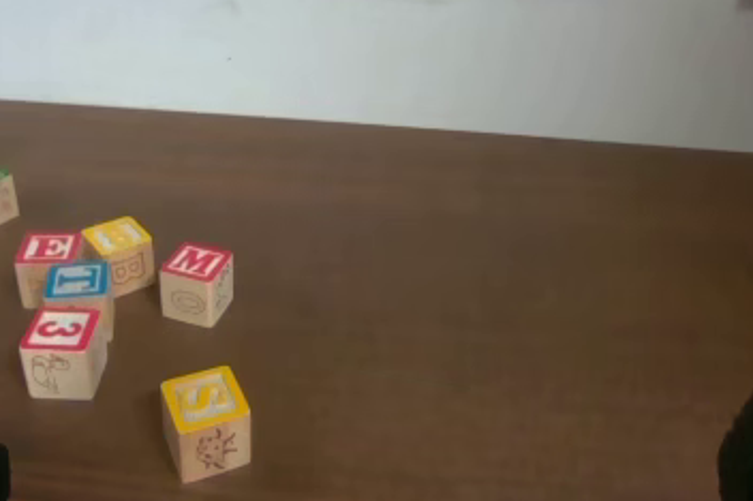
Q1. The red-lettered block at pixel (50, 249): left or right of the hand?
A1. left

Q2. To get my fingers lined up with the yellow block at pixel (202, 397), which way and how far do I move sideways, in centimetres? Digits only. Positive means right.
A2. -5.3

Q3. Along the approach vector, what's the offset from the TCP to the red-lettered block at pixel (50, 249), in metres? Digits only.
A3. 0.260

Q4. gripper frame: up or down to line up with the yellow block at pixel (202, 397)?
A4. down

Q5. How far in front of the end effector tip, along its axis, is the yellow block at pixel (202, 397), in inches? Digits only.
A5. 6.2

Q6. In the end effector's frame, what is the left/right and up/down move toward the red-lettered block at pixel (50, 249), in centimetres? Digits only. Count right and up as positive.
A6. [-15.2, -10.7]

